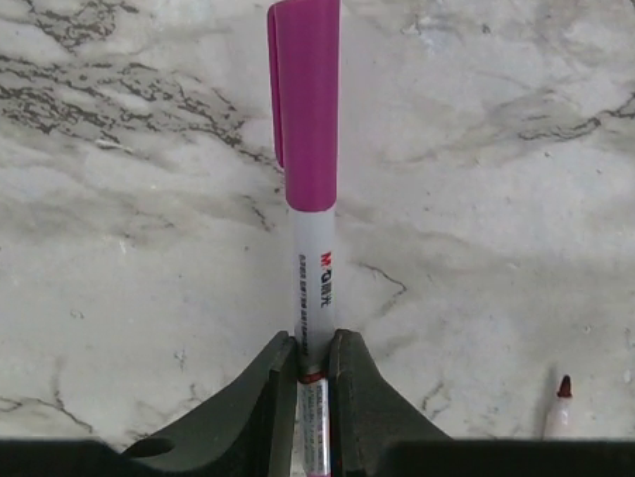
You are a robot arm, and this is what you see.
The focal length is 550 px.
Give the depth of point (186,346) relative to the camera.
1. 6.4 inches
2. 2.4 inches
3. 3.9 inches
1
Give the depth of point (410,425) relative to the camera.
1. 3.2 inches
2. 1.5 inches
1
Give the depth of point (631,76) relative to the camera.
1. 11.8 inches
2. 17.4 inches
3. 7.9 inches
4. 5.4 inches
4
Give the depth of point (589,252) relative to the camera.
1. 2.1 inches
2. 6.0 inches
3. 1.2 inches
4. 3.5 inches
2
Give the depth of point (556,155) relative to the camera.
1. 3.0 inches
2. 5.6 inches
2
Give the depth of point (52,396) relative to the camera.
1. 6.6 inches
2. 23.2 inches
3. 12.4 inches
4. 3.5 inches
1
